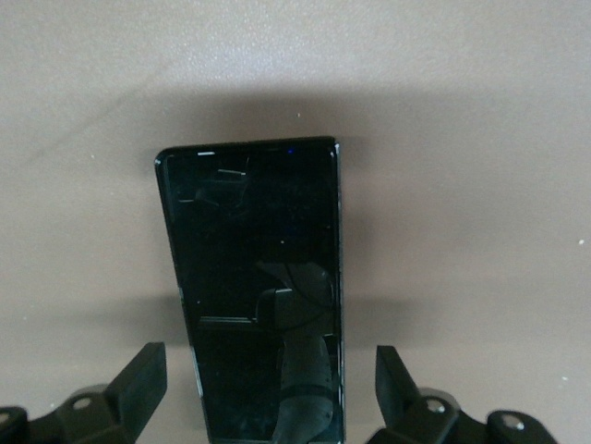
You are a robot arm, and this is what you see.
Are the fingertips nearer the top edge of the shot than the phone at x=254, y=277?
no
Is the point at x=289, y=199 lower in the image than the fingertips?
no
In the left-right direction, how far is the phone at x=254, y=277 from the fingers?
0.7 centimetres left
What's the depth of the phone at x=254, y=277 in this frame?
14.6 centimetres
